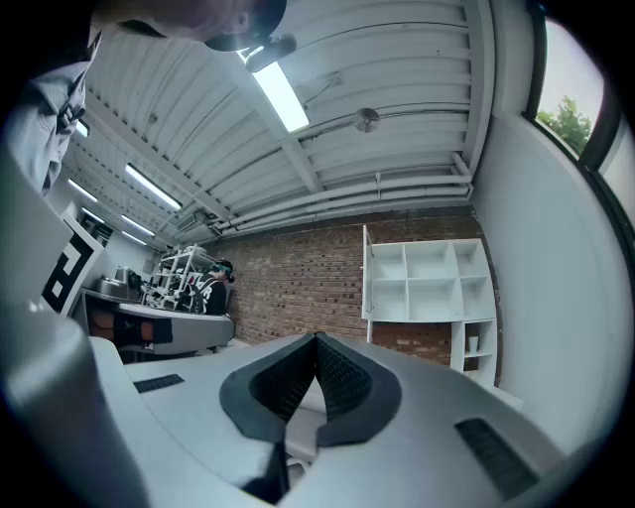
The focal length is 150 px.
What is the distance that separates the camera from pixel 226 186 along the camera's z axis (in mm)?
2100

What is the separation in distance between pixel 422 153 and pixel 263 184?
213.8 centimetres

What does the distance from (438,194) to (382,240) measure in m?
0.817

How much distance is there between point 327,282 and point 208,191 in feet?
8.535

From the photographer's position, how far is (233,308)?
208.3 centimetres

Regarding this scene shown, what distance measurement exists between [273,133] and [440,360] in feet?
8.490

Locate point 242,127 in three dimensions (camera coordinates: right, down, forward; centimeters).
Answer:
(-83.5, -145.8, 125.0)

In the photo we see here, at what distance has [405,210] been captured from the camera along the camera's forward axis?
1.666 meters

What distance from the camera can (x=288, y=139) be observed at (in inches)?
48.42

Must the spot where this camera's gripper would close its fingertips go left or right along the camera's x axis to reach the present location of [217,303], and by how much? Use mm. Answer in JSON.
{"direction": "left", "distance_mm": 876}

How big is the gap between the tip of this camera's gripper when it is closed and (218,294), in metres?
1.412

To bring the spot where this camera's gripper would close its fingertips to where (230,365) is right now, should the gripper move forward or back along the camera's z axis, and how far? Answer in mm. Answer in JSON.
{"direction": "back", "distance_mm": 45}

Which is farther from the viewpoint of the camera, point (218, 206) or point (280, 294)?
point (218, 206)

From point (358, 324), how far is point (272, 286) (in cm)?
120.7

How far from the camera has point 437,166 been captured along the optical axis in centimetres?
136.3

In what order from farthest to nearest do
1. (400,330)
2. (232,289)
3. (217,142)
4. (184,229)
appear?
(184,229) > (232,289) > (217,142) > (400,330)

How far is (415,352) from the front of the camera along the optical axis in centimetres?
105.9

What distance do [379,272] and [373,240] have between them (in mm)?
431

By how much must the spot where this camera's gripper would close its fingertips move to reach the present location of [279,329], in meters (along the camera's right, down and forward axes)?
(-0.447, 0.804, 1.547)

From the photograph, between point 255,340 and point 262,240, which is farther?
point 262,240

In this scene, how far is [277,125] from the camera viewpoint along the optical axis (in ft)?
3.574

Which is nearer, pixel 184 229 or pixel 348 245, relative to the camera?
pixel 348 245

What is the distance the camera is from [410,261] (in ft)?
4.383

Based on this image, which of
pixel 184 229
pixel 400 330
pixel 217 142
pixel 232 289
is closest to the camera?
pixel 400 330

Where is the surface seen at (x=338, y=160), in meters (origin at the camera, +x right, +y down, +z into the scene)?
(0.256, -1.172, 1.595)

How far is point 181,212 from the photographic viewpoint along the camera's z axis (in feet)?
9.087

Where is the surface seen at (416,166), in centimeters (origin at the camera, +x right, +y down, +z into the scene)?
(120.2, -111.9, 145.9)
